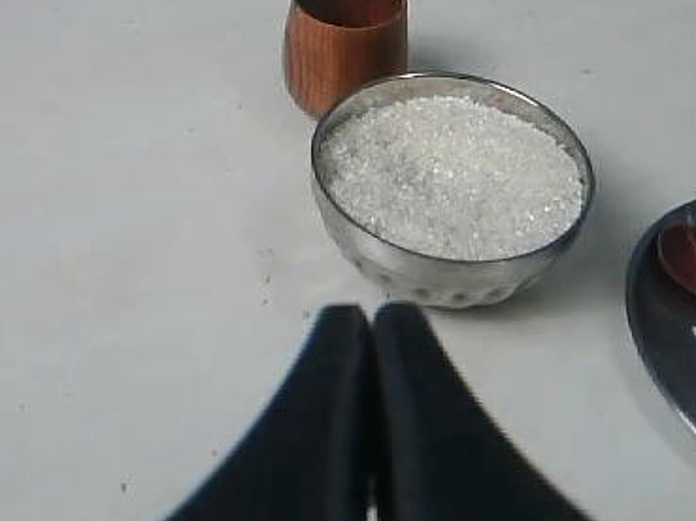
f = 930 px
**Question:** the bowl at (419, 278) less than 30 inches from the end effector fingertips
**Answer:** yep

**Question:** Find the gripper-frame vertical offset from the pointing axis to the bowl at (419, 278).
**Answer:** down 5.4 inches

